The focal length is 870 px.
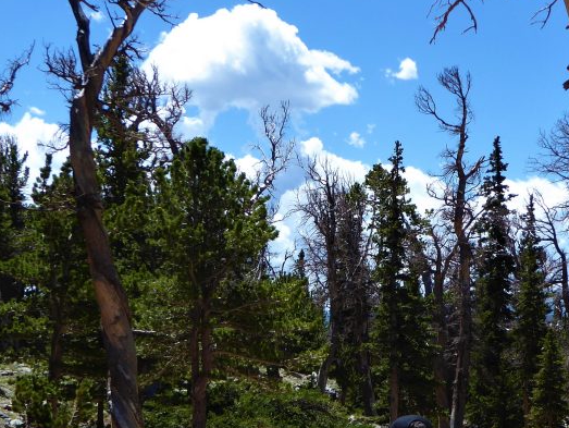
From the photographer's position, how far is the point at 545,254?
40.6 metres

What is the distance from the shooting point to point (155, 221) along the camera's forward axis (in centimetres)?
2004

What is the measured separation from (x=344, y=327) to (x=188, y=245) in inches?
848

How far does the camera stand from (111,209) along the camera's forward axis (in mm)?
23250

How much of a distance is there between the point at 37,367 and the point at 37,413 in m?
8.81

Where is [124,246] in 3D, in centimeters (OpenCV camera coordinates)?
(-520, 107, 2875)

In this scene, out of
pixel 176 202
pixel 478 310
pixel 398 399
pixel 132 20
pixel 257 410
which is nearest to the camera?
pixel 132 20

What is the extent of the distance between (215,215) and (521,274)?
18.4m

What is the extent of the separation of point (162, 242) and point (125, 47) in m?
6.66

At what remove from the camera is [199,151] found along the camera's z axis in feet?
66.1

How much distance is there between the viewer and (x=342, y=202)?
131 ft

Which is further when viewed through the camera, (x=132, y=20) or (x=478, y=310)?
(x=478, y=310)

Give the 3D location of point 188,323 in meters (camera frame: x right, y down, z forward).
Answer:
(-2.18, 2.52, 20.12)

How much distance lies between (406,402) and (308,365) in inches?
484

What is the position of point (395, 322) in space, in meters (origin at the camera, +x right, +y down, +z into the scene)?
(4.09, 4.00, 31.68)

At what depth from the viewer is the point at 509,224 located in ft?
123

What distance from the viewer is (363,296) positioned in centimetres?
3792

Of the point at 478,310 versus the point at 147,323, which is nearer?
the point at 147,323

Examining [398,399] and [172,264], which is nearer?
[172,264]

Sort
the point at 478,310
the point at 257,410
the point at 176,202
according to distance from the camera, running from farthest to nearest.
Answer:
1. the point at 478,310
2. the point at 257,410
3. the point at 176,202

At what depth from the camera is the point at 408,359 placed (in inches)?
1241

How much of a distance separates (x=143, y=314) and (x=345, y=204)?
67.7 ft

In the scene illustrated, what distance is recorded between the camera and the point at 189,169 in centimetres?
2014
